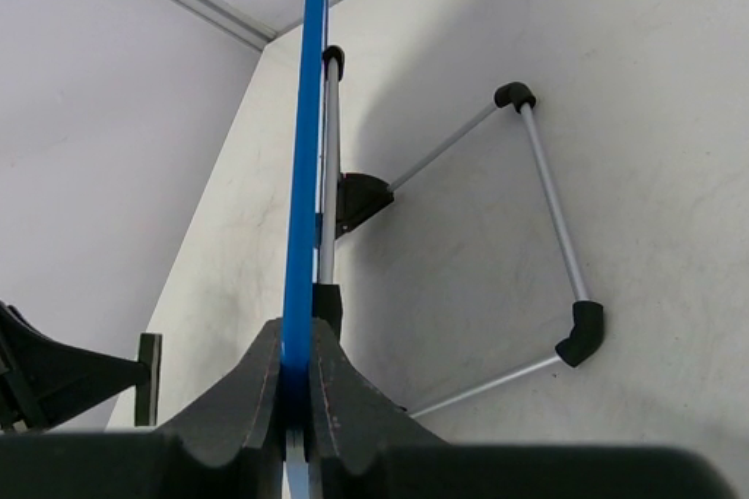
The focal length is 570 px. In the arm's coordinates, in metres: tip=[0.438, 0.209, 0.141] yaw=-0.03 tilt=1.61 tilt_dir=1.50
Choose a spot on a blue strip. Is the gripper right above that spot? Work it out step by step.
Blue strip: at (300, 269)
Going straight down, the gripper lands at: (588, 452)
Gap right in the image ≈ 0.028 m, after correcting for the viewing angle (in raw pixels, the point is left of the landing spot)
Gap up in the image ≈ -0.006 m, after correcting for the viewing angle (in raw pixels, the point is above the landing spot)
Image right, in the arm's axes = (cos(yaw), sin(yaw)) = (cos(-0.03), sin(-0.03)) = (1.000, -0.030)
Image up, in the arm's axes = (-sin(yaw), cos(yaw)) = (0.030, 1.000)
Move = gap right × image right + gap up × image up = 0.028 × (1.000, -0.030) + (-0.006) × (0.030, 1.000) = (0.028, -0.007) m
Target = tip + move = (0.438, 0.209) + (0.028, -0.007) = (0.466, 0.202) m
Distance to move = √(0.028² + (-0.007)²) = 0.029 m
Lined up (within 0.02 m)? 0.029 ≥ 0.02, so no
